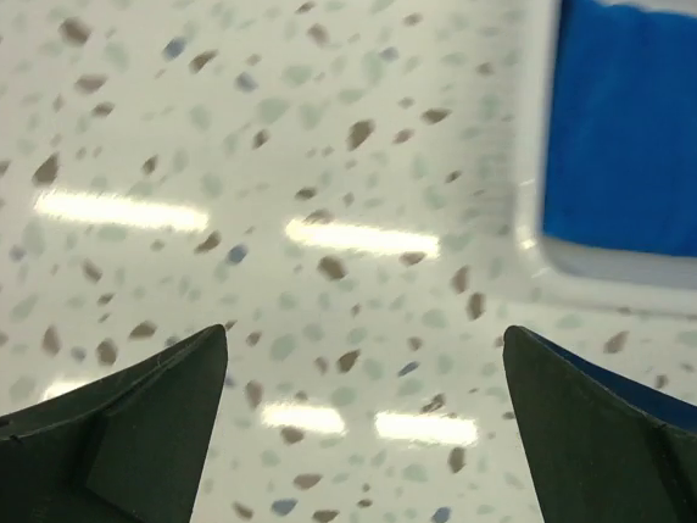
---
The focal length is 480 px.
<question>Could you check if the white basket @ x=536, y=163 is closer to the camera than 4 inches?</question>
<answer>No</answer>
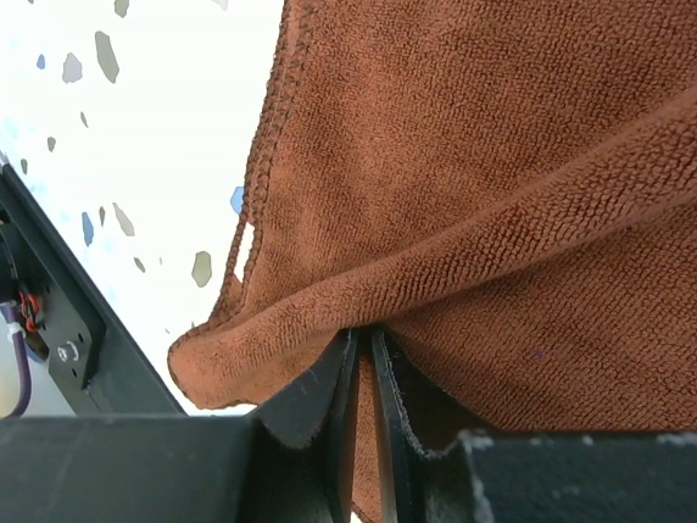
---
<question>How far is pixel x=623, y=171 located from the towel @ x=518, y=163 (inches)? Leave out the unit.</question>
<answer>1.0</answer>
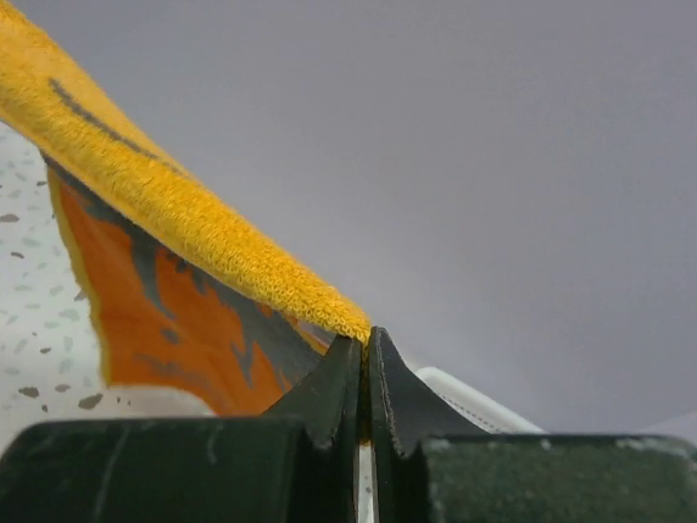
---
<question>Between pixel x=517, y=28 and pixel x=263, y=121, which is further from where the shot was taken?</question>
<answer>pixel x=263, y=121</answer>
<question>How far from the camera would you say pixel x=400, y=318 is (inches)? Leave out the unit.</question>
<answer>27.8</answer>
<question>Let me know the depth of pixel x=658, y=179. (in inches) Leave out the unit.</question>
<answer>17.3</answer>
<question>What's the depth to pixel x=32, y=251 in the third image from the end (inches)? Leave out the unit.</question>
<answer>14.0</answer>
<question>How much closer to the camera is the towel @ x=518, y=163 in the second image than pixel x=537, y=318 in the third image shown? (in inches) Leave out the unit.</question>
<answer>19.8</answer>
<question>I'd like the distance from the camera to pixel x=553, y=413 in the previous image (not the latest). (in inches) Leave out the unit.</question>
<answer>4.6</answer>
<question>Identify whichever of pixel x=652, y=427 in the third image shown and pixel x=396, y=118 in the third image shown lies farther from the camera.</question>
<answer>pixel x=652, y=427 in the third image shown</answer>
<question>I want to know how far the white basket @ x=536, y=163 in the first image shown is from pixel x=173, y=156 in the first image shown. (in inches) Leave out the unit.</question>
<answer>9.9</answer>
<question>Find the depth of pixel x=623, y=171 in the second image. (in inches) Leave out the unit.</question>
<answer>3.3</answer>
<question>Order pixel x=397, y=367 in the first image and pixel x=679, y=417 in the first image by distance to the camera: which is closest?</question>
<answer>pixel x=679, y=417 in the first image</answer>
